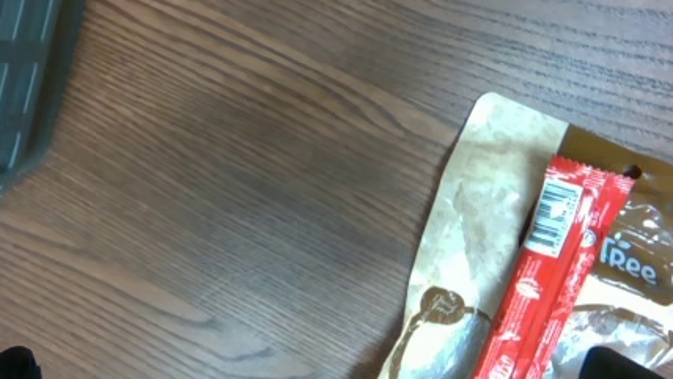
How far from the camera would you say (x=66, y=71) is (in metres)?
0.278

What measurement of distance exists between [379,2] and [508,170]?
10.3 centimetres

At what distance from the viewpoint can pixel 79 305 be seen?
315 mm

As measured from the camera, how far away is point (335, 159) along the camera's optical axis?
273 mm

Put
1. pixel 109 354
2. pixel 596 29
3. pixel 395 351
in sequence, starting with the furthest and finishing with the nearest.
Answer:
1. pixel 109 354
2. pixel 395 351
3. pixel 596 29

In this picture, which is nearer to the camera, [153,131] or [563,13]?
[563,13]

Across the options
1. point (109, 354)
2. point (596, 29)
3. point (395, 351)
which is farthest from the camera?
point (109, 354)

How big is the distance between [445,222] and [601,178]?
0.072 meters

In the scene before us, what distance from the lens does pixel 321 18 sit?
259 millimetres

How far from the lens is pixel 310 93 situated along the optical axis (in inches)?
10.54

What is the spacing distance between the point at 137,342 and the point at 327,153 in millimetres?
173

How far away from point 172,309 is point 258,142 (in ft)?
0.389

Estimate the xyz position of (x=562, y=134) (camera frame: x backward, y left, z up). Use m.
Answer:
(-0.253, -0.108, 0.026)

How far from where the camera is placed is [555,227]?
0.750ft

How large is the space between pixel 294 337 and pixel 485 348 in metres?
0.108

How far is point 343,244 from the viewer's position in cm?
28.3

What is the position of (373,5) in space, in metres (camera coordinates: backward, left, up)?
(-0.255, -0.018, 0.091)

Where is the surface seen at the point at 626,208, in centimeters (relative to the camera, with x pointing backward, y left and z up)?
(-23.7, -13.0, -0.9)

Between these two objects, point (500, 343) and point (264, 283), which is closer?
point (500, 343)

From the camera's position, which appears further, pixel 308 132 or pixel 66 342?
pixel 66 342

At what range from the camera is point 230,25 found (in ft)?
0.871

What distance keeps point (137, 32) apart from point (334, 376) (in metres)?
0.225

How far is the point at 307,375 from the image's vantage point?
30.3 centimetres
